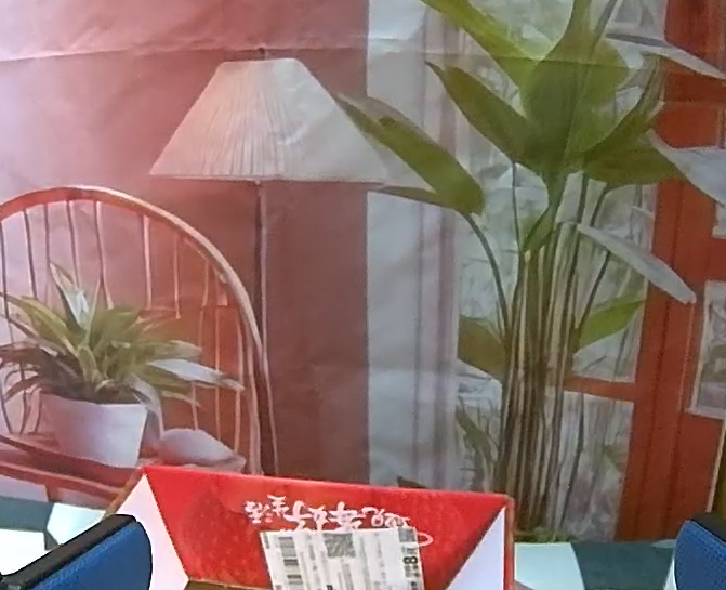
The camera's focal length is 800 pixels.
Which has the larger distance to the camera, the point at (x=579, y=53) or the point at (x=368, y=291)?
The more distant is the point at (x=368, y=291).
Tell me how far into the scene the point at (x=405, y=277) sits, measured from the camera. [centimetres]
82.9 cm or so.
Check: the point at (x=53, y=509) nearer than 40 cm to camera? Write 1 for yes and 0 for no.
0
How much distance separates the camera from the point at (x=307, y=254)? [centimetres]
Roughly 83.5 cm from the viewpoint.
